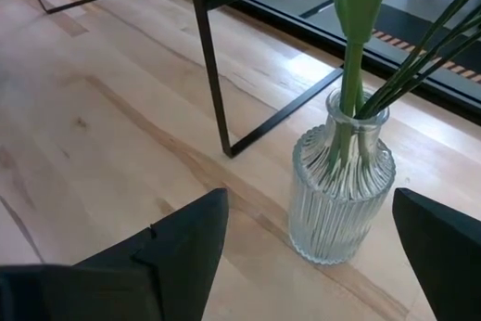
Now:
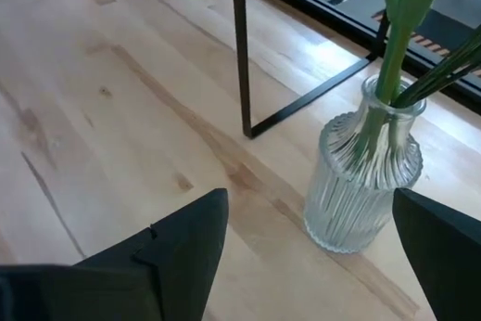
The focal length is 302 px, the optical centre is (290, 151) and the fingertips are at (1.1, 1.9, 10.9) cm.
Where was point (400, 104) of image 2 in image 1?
[364, 115]
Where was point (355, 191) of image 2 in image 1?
[331, 203]
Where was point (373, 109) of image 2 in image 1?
[339, 122]
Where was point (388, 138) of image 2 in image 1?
[358, 149]
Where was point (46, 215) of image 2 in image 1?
[24, 253]
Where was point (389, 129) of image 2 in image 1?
[358, 140]
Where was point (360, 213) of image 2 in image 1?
[340, 224]
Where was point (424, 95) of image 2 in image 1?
[386, 104]
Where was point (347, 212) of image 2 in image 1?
[327, 224]
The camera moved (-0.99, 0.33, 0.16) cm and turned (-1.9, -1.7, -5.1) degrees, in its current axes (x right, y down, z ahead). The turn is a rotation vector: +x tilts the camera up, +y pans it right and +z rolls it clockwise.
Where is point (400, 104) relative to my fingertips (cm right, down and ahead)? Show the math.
In image 1: (364, 115)
Lens distortion: small
With the camera's turn undone = (364, 115) rotated by (1.9, 1.7, 5.1) degrees = (377, 112)
Disparity in x = 377 − 400 = -23 px
Pixels from centre = 377 − 290 = 87 px
Depth = (focal length × move right − pixels from centre × move ahead) / disparity = (302 × (-0.99) − 87 × 0.16) / (-23) = (-298.98 − 13.92) / (-23) = -312.9 / (-23) = 13.6 cm
Right of the camera = (x − centre x) × depth / focal length = (400 − 290) × 13.6 / 302 = 5.0 cm
Down from the camera = (y − centre y) × depth / focal length = (104 − 151) × 13.6 / 302 = -2.1 cm
Offset = (right, down, depth) − fingertips = (5.0, -2.1, 13.6) − (1.1, 1.9, 10.9) = (3.9, -4.0, 2.7) cm
Between the fingers? no
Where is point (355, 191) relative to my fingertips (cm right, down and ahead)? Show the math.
In image 1: (331, 203)
Lens distortion: small
With the camera's turn undone = (331, 203) rotated by (1.9, 1.7, 5.1) degrees = (336, 197)
Disparity in x = 336 − 355 = -19 px
Pixels from centre = 336 − 290 = 46 px
Depth = (focal length × move right − pixels from centre × move ahead) / disparity = (302 × (-0.99) − 46 × 0.16) / (-19) = (-298.98 − 7.36) / (-19) = -306.34 / (-19) = 16.1 cm
Right of the camera = (x − centre x) × depth / focal length = (355 − 290) × 16.1 / 302 = 3.5 cm
Down from the camera = (y − centre y) × depth / focal length = (191 − 151) × 16.1 / 302 = 2.1 cm
Offset = (right, down, depth) − fingertips = (3.5, 2.1, 16.1) − (1.1, 1.9, 10.9) = (2.4, 0.2, 5.2) cm
Between the fingers? no
